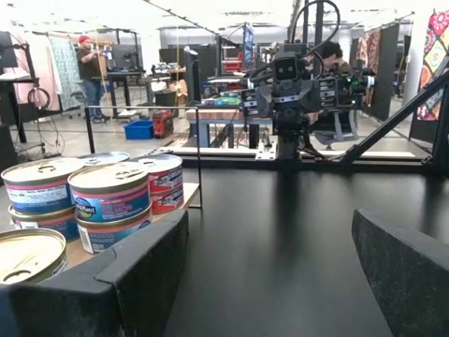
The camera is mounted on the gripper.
<question>Which way is the gold-lidded tin at [15, 256] from the fingertips, left or right, and how far, in inches? A rough figure will do.</question>
<answer>About 7in left.</answer>
<question>Would moving the gripper 3in in its pointing direction leave it still before the gold-lidded tin at [15, 256]? Reply YES or NO.</question>
<answer>YES.</answer>
<question>Give the vertical distance between the gripper's pointing direction and the gold-lidded tin at [15, 256] in the hand-mounted camera view. (Unit: inches) A rough figure will do.</question>
<answer>Approximately 3in down.</answer>
